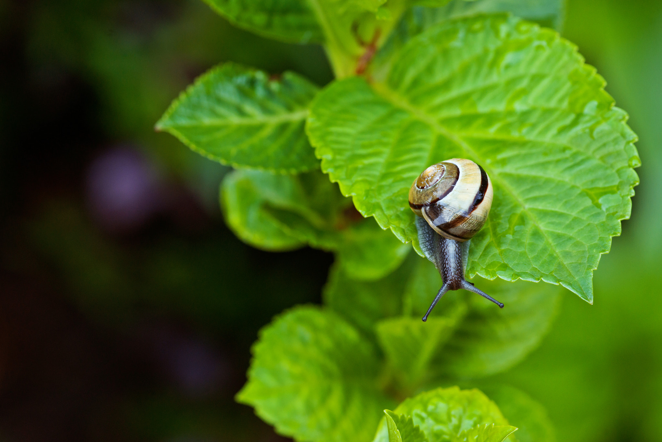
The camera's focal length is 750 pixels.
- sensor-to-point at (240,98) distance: 20.5 cm.
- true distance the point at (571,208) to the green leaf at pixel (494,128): 2.7 cm.
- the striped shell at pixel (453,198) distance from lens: 18.2 cm.
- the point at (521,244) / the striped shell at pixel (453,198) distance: 2.4 cm.
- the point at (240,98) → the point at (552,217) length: 9.0 cm.
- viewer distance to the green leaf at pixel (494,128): 17.8 cm.
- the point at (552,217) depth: 16.5 cm.
